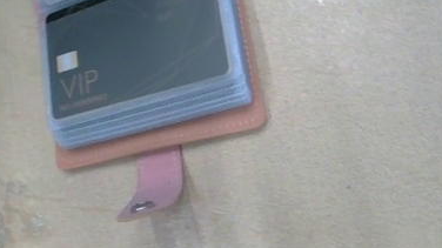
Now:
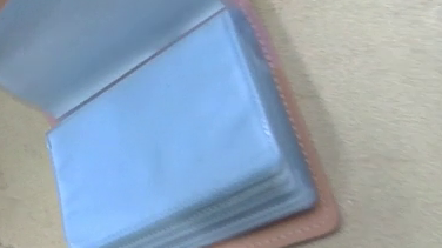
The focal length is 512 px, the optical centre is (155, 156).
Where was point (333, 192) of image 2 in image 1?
[271, 94]
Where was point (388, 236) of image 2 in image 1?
[308, 129]
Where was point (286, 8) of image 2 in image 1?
out of view
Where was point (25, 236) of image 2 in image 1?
out of view
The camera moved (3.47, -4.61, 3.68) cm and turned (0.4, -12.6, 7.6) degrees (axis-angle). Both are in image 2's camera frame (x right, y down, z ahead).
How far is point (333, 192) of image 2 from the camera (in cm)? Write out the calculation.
Match in image 1: (271, 94)
Lens distortion: small
With the camera's turn undone = (271, 94) rotated by (-0.4, 12.6, -7.6) degrees = (387, 69)
Shift in y = 69 − 192 = -123 px
Pixels from centre = 69 − 156 = -87 px
Depth = (focal length × move down − pixels from centre × move ahead) ÷ shift = (512 × (-4.61) − (-87) × 3.68) ÷ (-123) = (-2360.32 − (-320.16)) ÷ (-123) = -2040.16 ÷ (-123) = 16.6 cm
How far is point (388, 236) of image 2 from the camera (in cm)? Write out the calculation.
Match in image 1: (308, 129)
Lens distortion: small
With the camera's turn undone = (308, 129) rotated by (-0.4, 12.6, -7.6) degrees = (436, 100)
Shift in y = 100 − 236 = -136 px
Pixels from centre = 100 − 156 = -56 px
Depth = (focal length × move down − pixels from centre × move ahead) ÷ shift = (512 × (-4.61) − (-56) × 3.68) ÷ (-136) = (-2360.32 − (-206.08)) ÷ (-136) = -2154.24 ÷ (-136) = 15.8 cm
